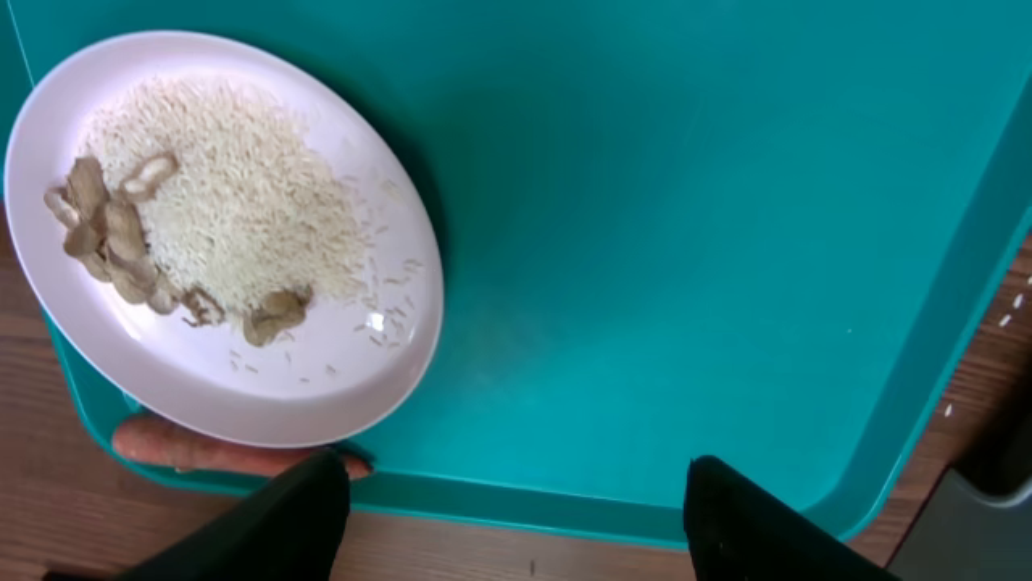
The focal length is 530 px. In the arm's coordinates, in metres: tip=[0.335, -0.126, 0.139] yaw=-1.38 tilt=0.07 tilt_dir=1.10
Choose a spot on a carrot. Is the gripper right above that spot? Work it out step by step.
Carrot: at (155, 443)
Going straight down, the gripper lands at: (533, 237)
Gap right in the image ≈ -0.185 m
Gap up in the image ≈ -0.106 m
Image right, in the arm's axes = (cos(yaw), sin(yaw)) = (cos(-1.38), sin(-1.38)) = (0.190, -0.982)
Image up, in the arm's axes = (-sin(yaw), cos(yaw)) = (0.982, 0.190)
Move = gap right × image right + gap up × image up = -0.185 × (0.190, -0.982) + (-0.106) × (0.982, 0.190) = (-0.139, 0.162) m
Goal = tip + move = (0.335, -0.126) + (-0.139, 0.162) = (0.196, 0.036) m
Distance to move = √((-0.139)² + 0.162²) = 0.213 m
Lined up (within 0.02 m)? 0.213 ≥ 0.02, so no
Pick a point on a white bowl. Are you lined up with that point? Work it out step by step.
White bowl: at (223, 386)
Going straight down, the gripper lands at: (533, 237)
Gap right in the image ≈ -0.157 m
Gap up in the image ≈ -0.083 m
Image right, in the arm's axes = (cos(yaw), sin(yaw)) = (cos(-1.38), sin(-1.38)) = (0.190, -0.982)
Image up, in the arm's axes = (-sin(yaw), cos(yaw)) = (0.982, 0.190)
Move = gap right × image right + gap up × image up = -0.157 × (0.190, -0.982) + (-0.083) × (0.982, 0.190) = (-0.111, 0.138) m
Goal = tip + move = (0.335, -0.126) + (-0.111, 0.138) = (0.224, 0.012) m
Distance to move = √((-0.111)² + 0.138²) = 0.177 m
Lined up (within 0.02 m)? 0.177 ≥ 0.02, so no
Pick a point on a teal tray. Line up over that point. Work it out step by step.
Teal tray: at (721, 176)
Going straight down, the gripper lands at: (533, 237)
Gap right in the image ≈ 0.075 m
Gap up in the image ≈ 0.027 m
Image right, in the arm's axes = (cos(yaw), sin(yaw)) = (cos(-1.38), sin(-1.38)) = (0.190, -0.982)
Image up, in the arm's axes = (-sin(yaw), cos(yaw)) = (0.982, 0.190)
Move = gap right × image right + gap up × image up = 0.075 × (0.190, -0.982) + 0.027 × (0.982, 0.190) = (0.041, -0.069) m
Goal = tip + move = (0.335, -0.126) + (0.041, -0.069) = (0.376, -0.195) m
Distance to move = √(0.041² + (-0.069)²) = 0.080 m
Lined up before the move (within 0.02 m)? 0.080 ≥ 0.02, so no
